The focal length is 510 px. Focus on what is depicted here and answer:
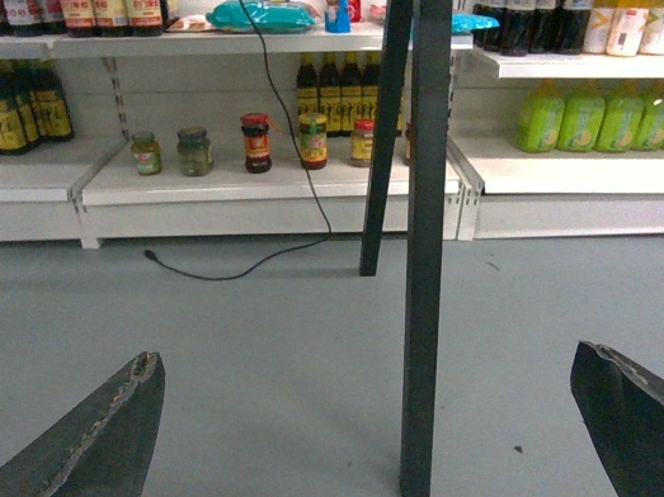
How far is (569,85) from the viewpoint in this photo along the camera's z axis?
132.3 cm

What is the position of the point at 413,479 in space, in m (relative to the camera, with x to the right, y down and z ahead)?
(0.108, 0.308, 0.673)

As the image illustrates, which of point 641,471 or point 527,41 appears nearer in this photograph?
point 641,471

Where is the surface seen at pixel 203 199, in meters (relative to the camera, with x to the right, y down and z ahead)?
(-0.302, -0.116, 1.190)

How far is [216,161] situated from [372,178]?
52.2 cm

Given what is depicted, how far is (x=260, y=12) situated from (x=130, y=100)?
0.58m

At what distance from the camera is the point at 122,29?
108.1cm

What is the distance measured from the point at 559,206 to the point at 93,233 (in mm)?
1149

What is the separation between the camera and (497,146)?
1.42 metres

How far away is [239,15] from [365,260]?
0.59m

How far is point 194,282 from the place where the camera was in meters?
1.14

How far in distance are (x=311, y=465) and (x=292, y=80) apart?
42.01 inches

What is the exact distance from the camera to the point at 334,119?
145.6cm

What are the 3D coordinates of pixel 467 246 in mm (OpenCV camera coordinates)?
(340, -6, 1283)

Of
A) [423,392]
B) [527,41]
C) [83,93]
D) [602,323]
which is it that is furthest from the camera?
[83,93]

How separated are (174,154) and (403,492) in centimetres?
103.0

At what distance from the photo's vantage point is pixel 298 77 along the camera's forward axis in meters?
1.40

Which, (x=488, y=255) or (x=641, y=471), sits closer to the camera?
(x=641, y=471)

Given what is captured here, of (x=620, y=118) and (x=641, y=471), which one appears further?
(x=620, y=118)

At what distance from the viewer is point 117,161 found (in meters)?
1.33

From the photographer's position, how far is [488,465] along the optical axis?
0.73 m

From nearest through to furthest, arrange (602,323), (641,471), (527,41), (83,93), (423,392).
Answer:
1. (641,471)
2. (423,392)
3. (602,323)
4. (527,41)
5. (83,93)

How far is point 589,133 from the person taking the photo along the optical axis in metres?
1.35
